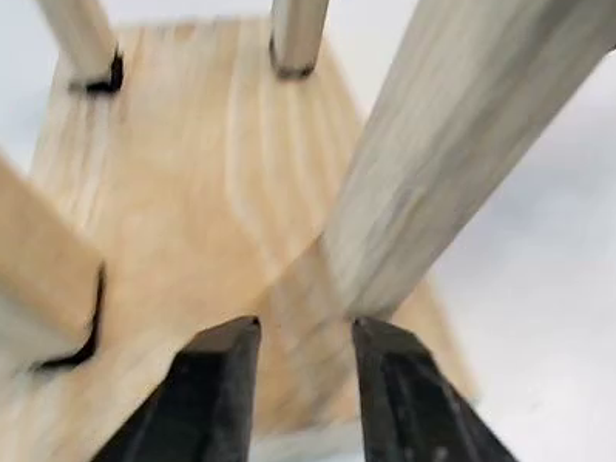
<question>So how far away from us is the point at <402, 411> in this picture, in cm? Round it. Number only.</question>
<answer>6</answer>
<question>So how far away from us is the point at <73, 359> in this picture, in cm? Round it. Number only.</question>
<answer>12</answer>
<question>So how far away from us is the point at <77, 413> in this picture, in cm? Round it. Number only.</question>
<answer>11</answer>
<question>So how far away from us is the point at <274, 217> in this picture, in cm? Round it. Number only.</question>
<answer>16</answer>
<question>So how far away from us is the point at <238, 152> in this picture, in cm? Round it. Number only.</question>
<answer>18</answer>
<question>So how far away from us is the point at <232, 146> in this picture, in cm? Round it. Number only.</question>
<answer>19</answer>
